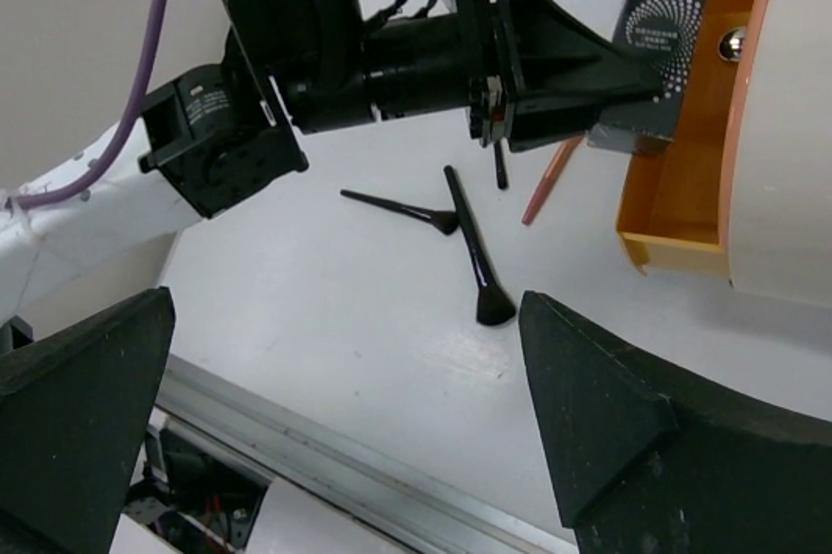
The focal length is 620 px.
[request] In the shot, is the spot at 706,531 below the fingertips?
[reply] yes
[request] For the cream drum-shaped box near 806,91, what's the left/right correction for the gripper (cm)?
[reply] 20.4 cm right
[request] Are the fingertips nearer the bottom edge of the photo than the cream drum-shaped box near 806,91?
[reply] yes
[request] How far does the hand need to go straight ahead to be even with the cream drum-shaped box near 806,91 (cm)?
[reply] 14.4 cm
